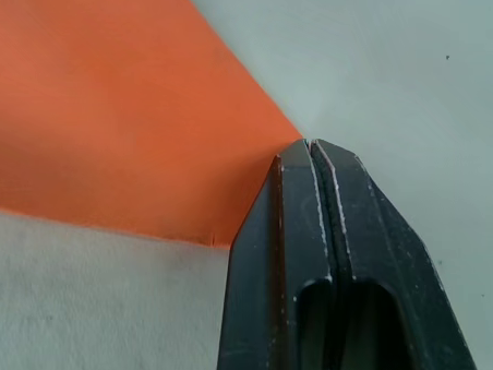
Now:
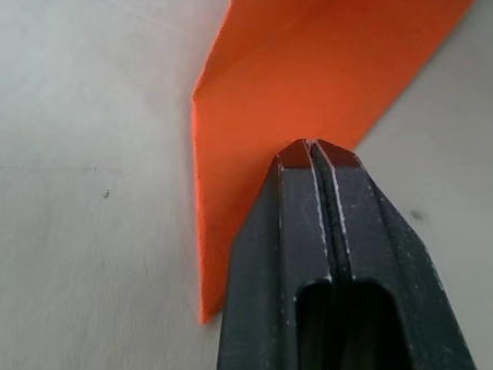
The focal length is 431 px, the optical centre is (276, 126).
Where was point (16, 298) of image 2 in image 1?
out of view
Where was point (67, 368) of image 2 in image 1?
out of view
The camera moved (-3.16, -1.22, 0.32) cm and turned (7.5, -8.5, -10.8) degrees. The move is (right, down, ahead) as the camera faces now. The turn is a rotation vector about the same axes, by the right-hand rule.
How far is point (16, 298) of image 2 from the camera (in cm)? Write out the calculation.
In image 1: out of view, so can't triangulate
Depth ≈ 8.0 cm
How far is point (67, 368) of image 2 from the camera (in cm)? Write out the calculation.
In image 1: out of view, so can't triangulate
Depth ≈ 7.6 cm
